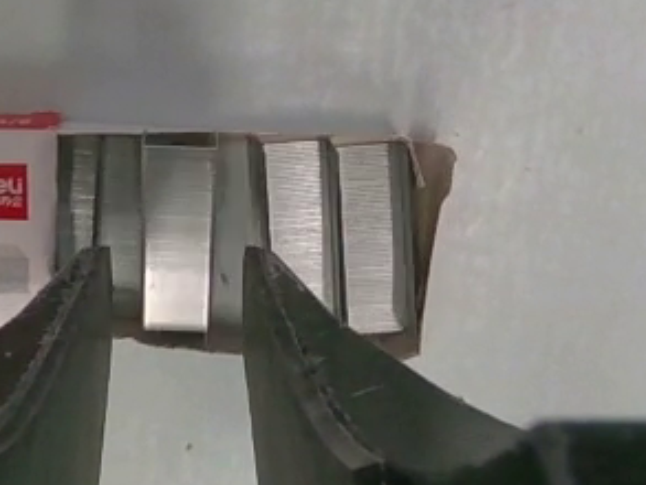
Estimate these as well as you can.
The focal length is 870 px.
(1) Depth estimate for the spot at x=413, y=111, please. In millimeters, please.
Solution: approx. 157 millimeters
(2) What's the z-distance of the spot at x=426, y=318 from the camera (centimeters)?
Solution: approx. 17.0 centimeters
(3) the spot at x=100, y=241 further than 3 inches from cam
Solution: yep
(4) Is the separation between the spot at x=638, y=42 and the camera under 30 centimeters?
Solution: yep
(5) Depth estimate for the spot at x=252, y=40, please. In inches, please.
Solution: approx. 5.9 inches
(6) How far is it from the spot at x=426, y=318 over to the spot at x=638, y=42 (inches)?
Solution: approx. 2.4 inches
